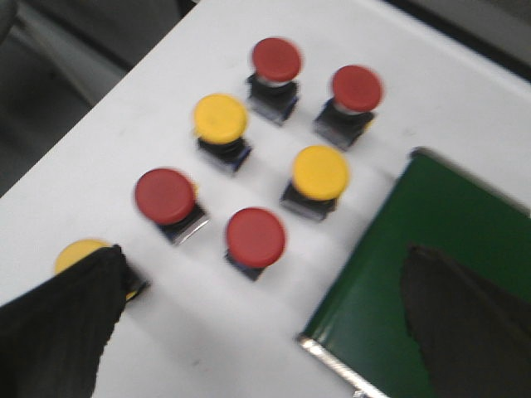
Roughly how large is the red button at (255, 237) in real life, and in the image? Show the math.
Real size ≈ 3.6 cm
Opposite edges: (255, 208), (255, 267)
Apparent size = 267 − 208 = 59 px
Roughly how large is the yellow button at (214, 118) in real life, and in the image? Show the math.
Real size ≈ 3.5 cm
Opposite edges: (194, 118), (246, 118)
Apparent size = 246 − 194 = 52 px
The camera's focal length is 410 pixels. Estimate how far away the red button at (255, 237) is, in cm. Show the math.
Depth = focal length × real size / apparent size = 410 × 3.6 / 59 = 25.0 cm
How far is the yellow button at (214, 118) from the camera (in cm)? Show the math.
Depth = focal length × real size / apparent size = 410 × 3.5 / 52 = 27.6 cm
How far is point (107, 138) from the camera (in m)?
0.343
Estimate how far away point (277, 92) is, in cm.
31.3
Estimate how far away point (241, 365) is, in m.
0.290
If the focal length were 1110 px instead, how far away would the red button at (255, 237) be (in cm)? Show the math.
Depth = focal length × real size / apparent size = 1110 × 3.6 / 59 = 67.7 cm
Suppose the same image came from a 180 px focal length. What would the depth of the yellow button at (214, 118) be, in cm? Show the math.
Depth = focal length × real size / apparent size = 180 × 3.5 / 52 = 12.1 cm
